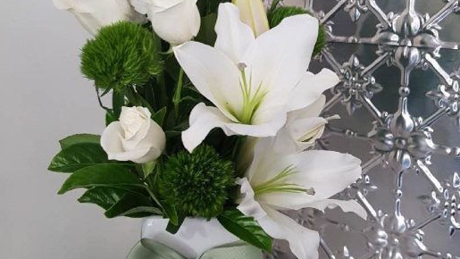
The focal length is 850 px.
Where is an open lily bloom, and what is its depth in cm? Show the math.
Position in the image: (251, 76)
Opposite edges: (190, 113), (313, 45)
Span in pixels = √((313 − 190)² + (113 − 45)²) = 141 px
Real span ≈ 12.7 cm
Distance from the camera = focal length × real span / span in pixels = 850 × 12.7 / 141 = 76.6 cm
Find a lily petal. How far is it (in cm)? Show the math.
Position in the image: (316, 178)
Opposite edges: (268, 197), (359, 160)
Span in pixels = √((359 − 268)² + (197 − 160)²) = 98 px
Real span ≈ 9.4 cm
Distance from the camera = focal length × real span / span in pixels = 850 × 9.4 / 98 = 81.5 cm
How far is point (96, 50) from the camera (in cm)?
77.5
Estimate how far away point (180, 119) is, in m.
0.86
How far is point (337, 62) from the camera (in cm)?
118.1
